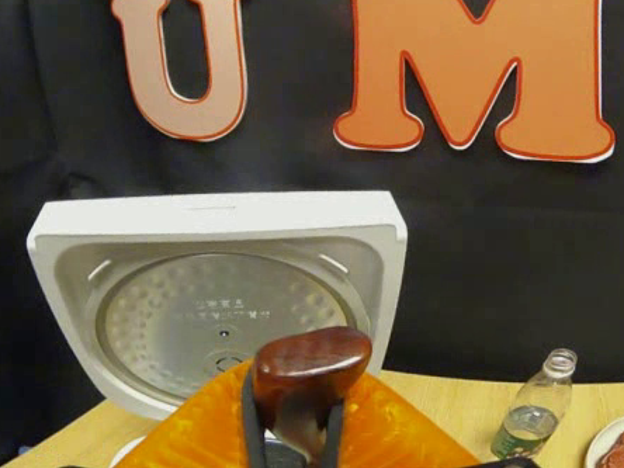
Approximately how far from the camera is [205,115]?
670 mm

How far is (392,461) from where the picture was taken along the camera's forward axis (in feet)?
0.305

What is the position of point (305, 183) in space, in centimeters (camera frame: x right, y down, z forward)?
(-0.9, -8.3, 64.8)

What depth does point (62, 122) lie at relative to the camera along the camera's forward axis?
0.801 m

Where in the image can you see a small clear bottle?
(536, 411)

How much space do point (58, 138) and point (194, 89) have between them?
1.258ft

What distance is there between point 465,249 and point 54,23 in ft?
2.947

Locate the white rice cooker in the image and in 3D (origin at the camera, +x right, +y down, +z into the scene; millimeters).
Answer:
(170, 242), at (-80, 7, 247)

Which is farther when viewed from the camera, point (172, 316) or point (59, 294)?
point (172, 316)

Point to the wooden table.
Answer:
(437,411)

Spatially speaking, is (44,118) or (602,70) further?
(44,118)

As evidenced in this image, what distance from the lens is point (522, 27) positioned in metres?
0.427

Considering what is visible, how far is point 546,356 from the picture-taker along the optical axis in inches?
23.69

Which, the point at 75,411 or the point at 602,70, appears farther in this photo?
the point at 75,411

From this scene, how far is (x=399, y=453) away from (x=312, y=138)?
559 mm

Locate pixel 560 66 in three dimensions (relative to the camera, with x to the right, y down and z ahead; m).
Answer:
(0.299, -0.208, 0.433)

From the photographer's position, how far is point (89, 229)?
9.04 inches

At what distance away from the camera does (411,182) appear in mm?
580

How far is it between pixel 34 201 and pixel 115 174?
0.184 m

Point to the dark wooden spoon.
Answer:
(311, 364)

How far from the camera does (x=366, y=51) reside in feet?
1.698
